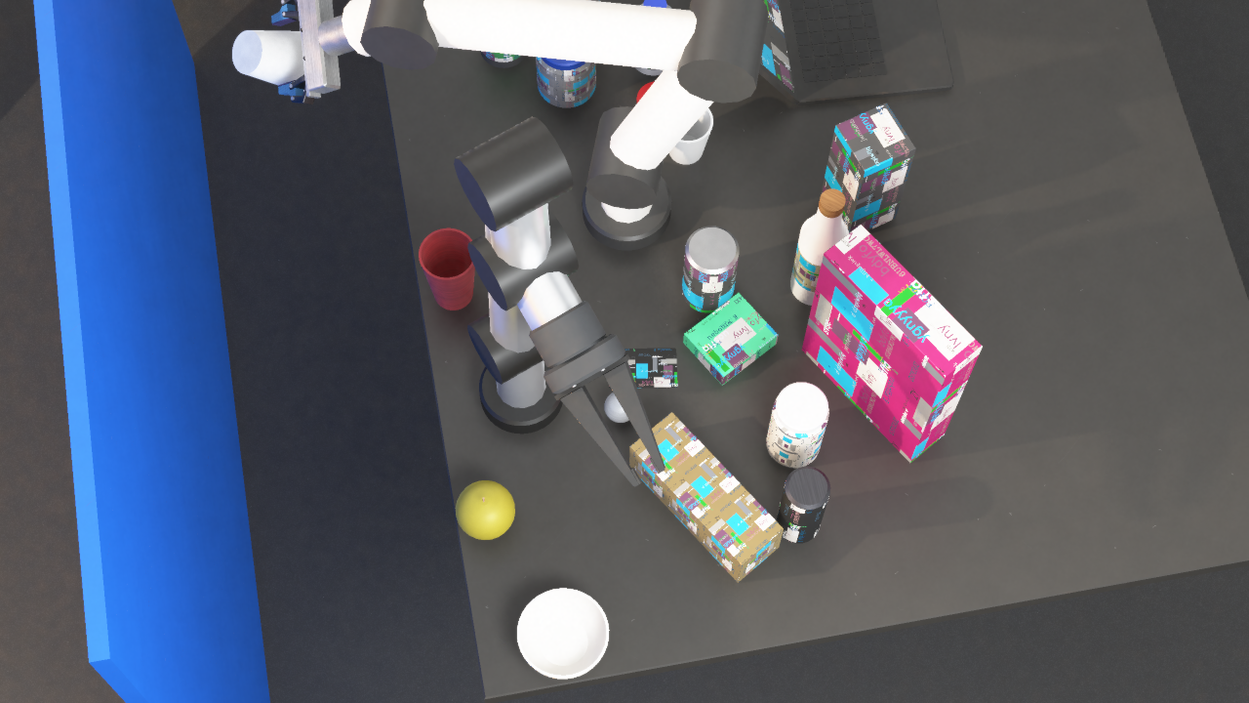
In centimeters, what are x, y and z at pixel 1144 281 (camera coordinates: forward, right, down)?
(257.0, 66.6, -8.9)

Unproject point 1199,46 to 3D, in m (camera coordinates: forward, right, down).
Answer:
(3.569, 1.024, -0.543)

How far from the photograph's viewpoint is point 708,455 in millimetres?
2392

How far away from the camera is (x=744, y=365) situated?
250.4cm

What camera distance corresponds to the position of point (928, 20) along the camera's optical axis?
8.888ft

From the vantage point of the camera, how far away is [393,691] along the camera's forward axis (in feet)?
10.143

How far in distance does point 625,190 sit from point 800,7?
44.7 cm

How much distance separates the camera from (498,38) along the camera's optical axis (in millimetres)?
2220

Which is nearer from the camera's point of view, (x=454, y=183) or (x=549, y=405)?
(x=549, y=405)

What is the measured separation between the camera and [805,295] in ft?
8.303

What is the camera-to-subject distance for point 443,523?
320.0 cm

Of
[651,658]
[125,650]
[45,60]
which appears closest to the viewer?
[125,650]

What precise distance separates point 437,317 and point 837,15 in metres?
0.688

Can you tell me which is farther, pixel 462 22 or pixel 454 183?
pixel 454 183

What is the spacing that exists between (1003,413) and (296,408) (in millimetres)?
1275

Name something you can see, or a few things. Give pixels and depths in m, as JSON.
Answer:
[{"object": "bowl", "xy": [563, 633], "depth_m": 2.374}, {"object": "card", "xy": [653, 367], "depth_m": 2.514}]

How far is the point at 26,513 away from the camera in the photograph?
3.200 metres

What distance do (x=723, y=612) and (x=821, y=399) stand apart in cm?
28.0
